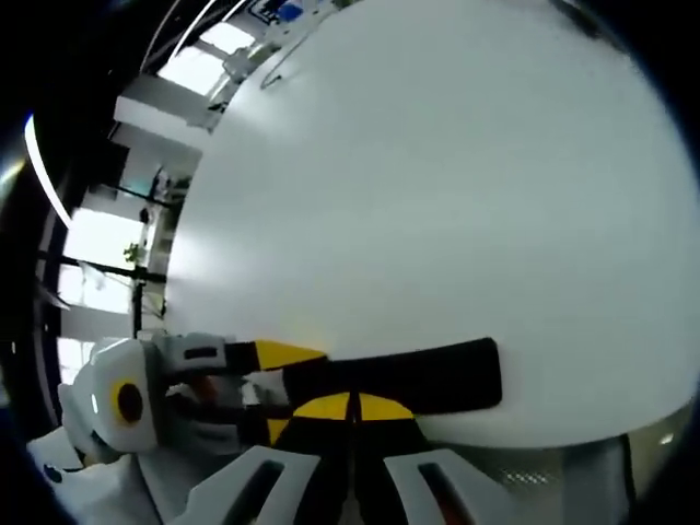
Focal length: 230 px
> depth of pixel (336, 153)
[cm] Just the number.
20.1
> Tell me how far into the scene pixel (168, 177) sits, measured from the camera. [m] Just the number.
1.509
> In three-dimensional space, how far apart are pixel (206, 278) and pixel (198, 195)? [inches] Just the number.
13.3
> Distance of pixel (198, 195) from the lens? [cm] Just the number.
50.3
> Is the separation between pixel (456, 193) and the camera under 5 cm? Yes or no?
no
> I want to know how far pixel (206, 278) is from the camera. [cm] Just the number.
33.7
